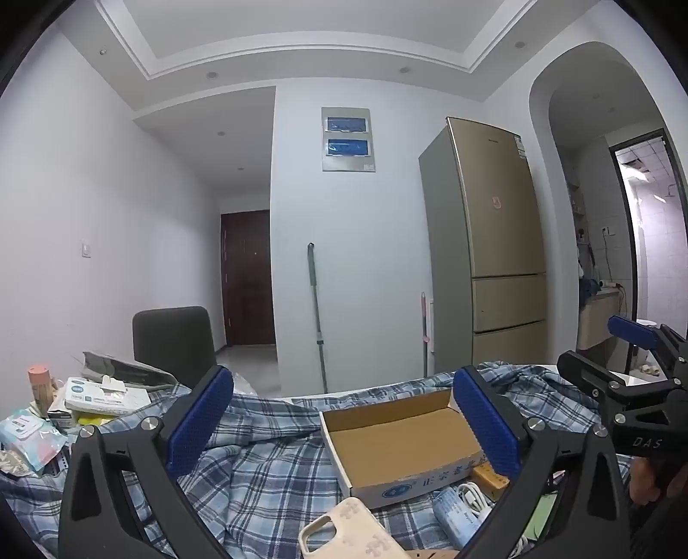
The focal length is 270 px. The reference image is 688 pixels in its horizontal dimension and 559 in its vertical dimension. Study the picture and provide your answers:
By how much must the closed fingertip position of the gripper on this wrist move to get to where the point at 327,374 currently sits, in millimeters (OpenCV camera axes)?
(-96, 460, 1365)

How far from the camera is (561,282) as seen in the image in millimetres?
1216

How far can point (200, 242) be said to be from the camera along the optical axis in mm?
3163

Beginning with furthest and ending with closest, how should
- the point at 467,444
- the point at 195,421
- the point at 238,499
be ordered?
the point at 467,444 → the point at 238,499 → the point at 195,421

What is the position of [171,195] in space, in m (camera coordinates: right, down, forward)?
(-1.862, -1.030, 2.273)

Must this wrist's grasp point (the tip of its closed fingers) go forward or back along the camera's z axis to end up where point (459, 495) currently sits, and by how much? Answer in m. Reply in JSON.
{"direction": "forward", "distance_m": 0.072}

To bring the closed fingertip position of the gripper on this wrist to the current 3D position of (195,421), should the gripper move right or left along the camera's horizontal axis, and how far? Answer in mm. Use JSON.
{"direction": "left", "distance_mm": 51}

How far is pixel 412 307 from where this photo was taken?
1560mm

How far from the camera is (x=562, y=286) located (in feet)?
3.995

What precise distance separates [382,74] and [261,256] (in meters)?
3.193

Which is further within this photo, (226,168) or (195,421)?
(226,168)

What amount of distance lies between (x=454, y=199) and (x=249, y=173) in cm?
294.3

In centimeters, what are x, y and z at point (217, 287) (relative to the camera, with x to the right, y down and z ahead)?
(-198.8, -4.6, 383.8)

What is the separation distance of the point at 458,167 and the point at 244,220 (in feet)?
12.070

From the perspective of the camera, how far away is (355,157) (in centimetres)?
151.5

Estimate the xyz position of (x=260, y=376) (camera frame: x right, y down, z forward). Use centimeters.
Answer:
(-93.7, 96.1, 275.6)

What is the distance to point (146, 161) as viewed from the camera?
1.684 meters

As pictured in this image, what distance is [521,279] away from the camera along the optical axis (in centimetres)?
110.4

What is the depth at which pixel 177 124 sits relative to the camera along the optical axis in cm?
164.4

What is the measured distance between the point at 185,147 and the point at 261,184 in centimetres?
157.6

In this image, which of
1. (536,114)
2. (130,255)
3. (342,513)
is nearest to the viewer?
(342,513)

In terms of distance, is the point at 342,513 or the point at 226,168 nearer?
the point at 342,513

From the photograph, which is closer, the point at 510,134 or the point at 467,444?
the point at 467,444

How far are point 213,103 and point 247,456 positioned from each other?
2.292 m

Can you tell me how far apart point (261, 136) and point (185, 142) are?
2.634 ft

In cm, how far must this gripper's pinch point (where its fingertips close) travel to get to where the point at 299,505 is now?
21.9

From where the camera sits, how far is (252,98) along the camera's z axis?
5.139 feet
